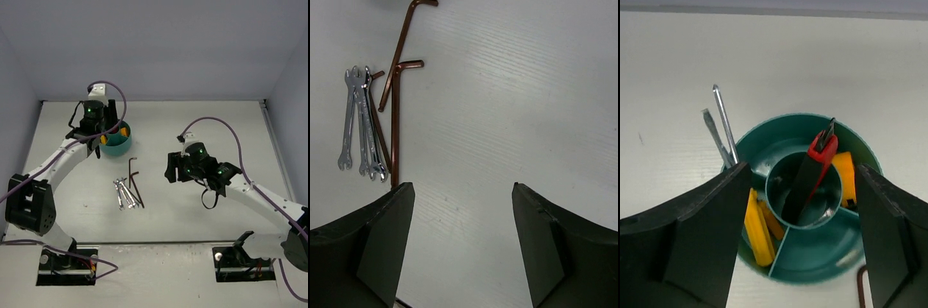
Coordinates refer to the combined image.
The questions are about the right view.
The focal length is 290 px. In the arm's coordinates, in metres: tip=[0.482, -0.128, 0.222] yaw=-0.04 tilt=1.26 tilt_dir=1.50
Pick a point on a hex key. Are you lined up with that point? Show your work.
Hex key: pixel (860, 287)
Going straight down, the gripper lands at: (794, 197)
Offset right in the image ≈ 0.081 m
Offset up in the image ≈ -0.080 m
Image right, in the arm's axes = (cos(yaw), sin(yaw)) = (cos(-0.04), sin(-0.04)) = (0.999, -0.040)
Image up, in the arm's axes = (-sin(yaw), cos(yaw)) = (0.040, 0.999)
Move = offset right · image right + offset up · image up = 0.081 · (0.999, -0.040) + (-0.080) · (0.040, 0.999) = (0.078, -0.083) m
Goal = tip + move = (0.482, -0.128) + (0.078, -0.083) = (0.560, -0.211) m
Distance to move = √(0.078² + (-0.083)²) = 0.114 m
Lined up (within 0.02 m)? 0.114 ≥ 0.02, so no
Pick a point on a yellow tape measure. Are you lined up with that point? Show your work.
Yellow tape measure: pixel (845, 176)
Going straight down, the gripper lands at: (794, 197)
Offset right in the image ≈ 0.048 m
Offset up in the image ≈ 0.025 m
Image right, in the arm's axes = (cos(yaw), sin(yaw)) = (cos(-0.04), sin(-0.04)) = (0.999, -0.040)
Image up, in the arm's axes = (-sin(yaw), cos(yaw)) = (0.040, 0.999)
Move = offset right · image right + offset up · image up = 0.048 · (0.999, -0.040) + 0.025 · (0.040, 0.999) = (0.049, 0.023) m
Goal = tip + move = (0.482, -0.128) + (0.049, 0.023) = (0.531, -0.105) m
Distance to move = √(0.049² + 0.023²) = 0.054 m
Lined up (within 0.02 m)? 0.054 ≥ 0.02, so no
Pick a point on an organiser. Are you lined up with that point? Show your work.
Organiser: pixel (817, 249)
Going straight down, the gripper lands at: (794, 197)
Offset right in the image ≈ 0.029 m
Offset up in the image ≈ -0.040 m
Image right, in the arm's axes = (cos(yaw), sin(yaw)) = (cos(-0.04), sin(-0.04)) = (0.999, -0.040)
Image up, in the arm's axes = (-sin(yaw), cos(yaw)) = (0.040, 0.999)
Move = offset right · image right + offset up · image up = 0.029 · (0.999, -0.040) + (-0.040) · (0.040, 0.999) = (0.027, -0.041) m
Goal = tip + move = (0.482, -0.128) + (0.027, -0.041) = (0.509, -0.169) m
Distance to move = √(0.027² + (-0.041)²) = 0.049 m
Lined up (within 0.02 m)? 0.049 ≥ 0.02, so no
